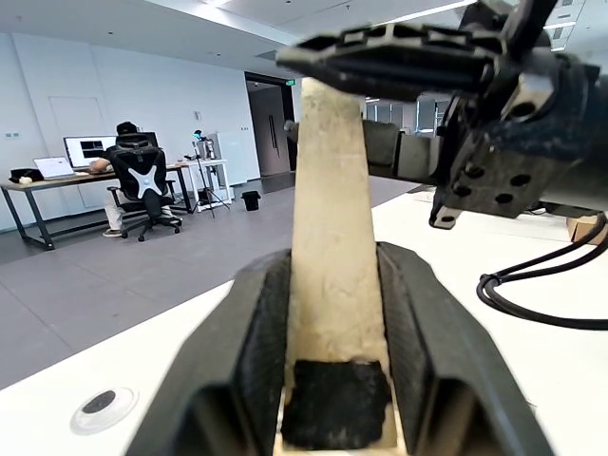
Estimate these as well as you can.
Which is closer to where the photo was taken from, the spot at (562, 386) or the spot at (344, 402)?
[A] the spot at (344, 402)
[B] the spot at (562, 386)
A
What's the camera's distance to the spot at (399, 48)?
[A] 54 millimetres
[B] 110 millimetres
B
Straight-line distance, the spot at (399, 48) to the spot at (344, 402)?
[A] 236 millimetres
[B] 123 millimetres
B
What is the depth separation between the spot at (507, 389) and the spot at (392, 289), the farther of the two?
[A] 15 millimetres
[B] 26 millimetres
B
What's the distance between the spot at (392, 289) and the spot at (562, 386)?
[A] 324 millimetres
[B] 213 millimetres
A
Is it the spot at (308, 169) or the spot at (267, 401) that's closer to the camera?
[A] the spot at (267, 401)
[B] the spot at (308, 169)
A
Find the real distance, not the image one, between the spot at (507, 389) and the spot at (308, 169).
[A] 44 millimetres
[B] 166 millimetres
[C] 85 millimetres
C
